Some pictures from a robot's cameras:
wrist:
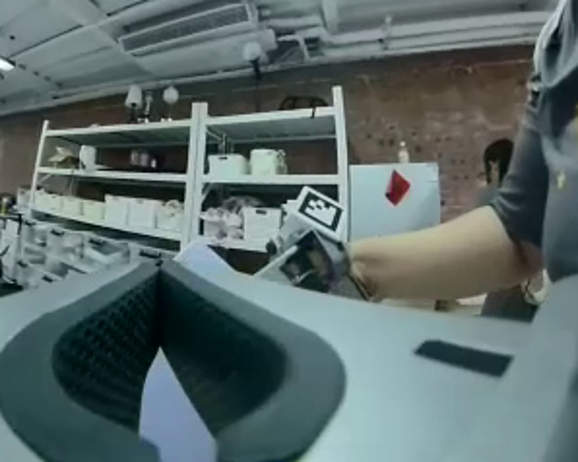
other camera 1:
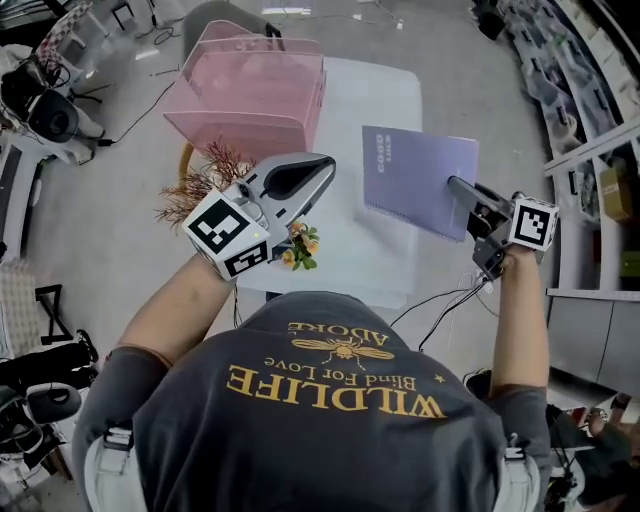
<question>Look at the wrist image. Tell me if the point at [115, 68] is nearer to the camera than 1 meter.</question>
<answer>No.</answer>
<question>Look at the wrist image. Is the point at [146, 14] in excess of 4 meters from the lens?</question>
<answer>No.</answer>
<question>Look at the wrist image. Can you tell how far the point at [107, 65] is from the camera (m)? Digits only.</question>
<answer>2.63</answer>
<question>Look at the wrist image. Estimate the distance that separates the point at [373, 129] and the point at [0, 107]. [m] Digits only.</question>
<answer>5.69</answer>
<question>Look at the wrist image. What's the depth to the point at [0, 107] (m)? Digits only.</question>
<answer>3.05</answer>
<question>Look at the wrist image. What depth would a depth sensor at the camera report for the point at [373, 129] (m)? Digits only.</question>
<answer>2.48</answer>
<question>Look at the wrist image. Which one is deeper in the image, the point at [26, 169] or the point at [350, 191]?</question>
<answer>point at [26, 169]</answer>
